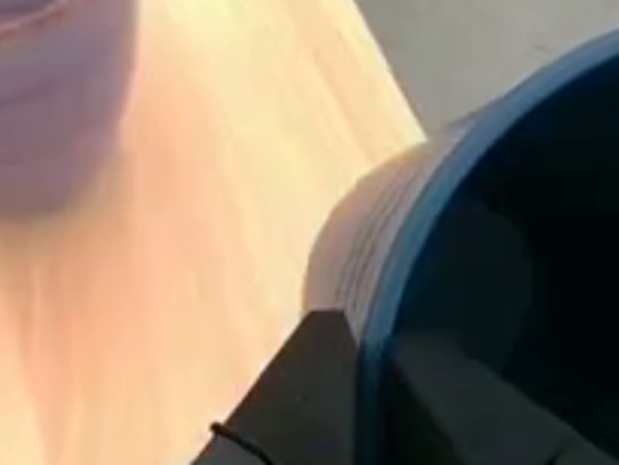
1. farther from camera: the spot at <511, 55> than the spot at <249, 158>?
yes
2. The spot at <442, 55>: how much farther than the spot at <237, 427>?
about 155.8cm
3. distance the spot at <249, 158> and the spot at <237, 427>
about 25.7cm
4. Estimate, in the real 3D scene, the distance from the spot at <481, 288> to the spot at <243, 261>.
about 13.9cm
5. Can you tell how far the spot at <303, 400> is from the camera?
about 8.1cm
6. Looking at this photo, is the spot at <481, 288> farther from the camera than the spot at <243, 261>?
no
